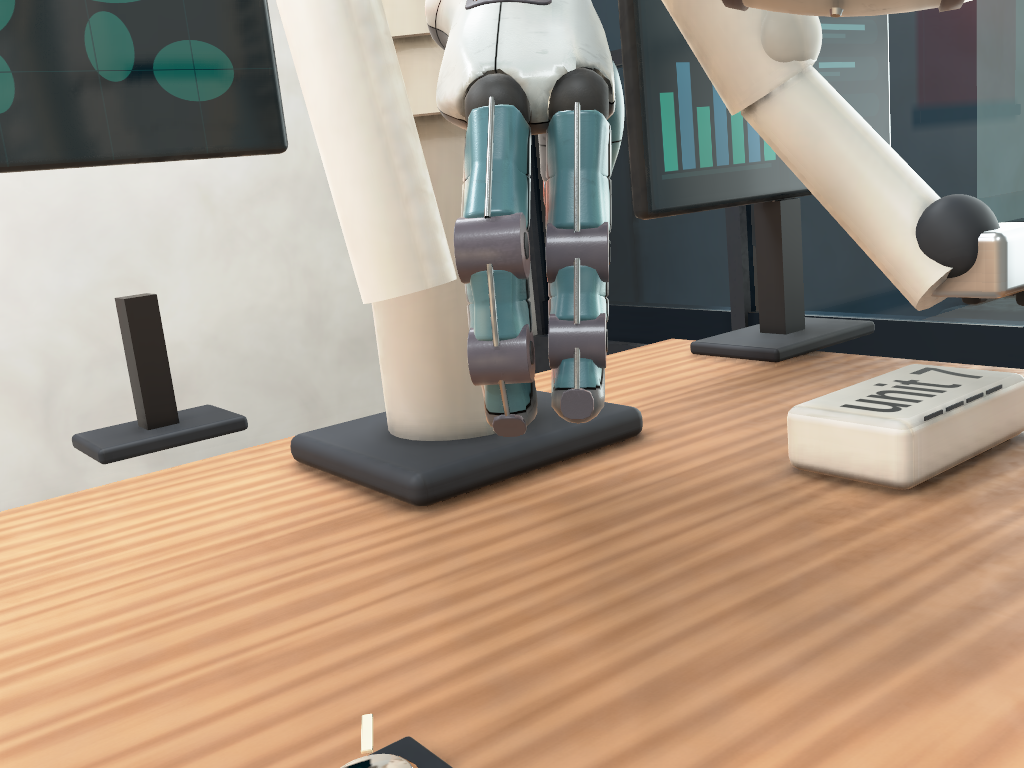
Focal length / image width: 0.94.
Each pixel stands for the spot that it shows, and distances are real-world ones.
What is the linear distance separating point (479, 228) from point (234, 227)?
12.491ft

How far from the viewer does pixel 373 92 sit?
3.576ft

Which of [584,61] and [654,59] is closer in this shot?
[584,61]

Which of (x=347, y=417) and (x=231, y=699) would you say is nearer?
(x=231, y=699)

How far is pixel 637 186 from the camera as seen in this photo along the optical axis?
1834 mm

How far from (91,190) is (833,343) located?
276.3cm

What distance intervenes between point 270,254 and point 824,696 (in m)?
3.574

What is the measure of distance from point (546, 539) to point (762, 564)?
0.259m

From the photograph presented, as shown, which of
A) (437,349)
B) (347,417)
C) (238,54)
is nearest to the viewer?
(437,349)

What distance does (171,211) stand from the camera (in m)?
3.745

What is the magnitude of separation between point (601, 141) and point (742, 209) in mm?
3602

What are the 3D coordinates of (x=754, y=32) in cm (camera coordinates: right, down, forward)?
(36.1, -52.4, 143.4)

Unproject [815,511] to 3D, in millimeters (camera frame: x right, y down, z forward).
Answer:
(361, 152, 1145)

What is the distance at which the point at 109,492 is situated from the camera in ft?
5.035

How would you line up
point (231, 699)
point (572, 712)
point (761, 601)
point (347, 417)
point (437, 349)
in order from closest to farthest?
1. point (572, 712)
2. point (231, 699)
3. point (761, 601)
4. point (437, 349)
5. point (347, 417)

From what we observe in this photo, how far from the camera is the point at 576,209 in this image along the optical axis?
1.090ft

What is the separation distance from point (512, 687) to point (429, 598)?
21.6 centimetres

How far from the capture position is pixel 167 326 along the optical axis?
12.403 feet

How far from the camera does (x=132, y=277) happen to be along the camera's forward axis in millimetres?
3680

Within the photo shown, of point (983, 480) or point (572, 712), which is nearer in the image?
point (572, 712)

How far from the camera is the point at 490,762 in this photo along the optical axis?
2.345 feet

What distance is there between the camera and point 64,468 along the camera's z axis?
141.73 inches

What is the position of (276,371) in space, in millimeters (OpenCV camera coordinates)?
(-998, -53, 4080)
